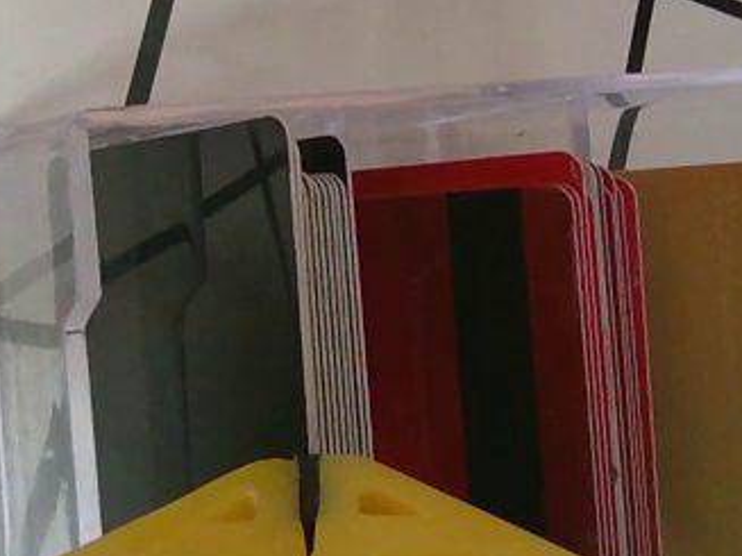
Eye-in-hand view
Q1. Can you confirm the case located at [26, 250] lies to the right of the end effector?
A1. No

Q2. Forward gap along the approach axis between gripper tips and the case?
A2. Roughly 6.4 centimeters

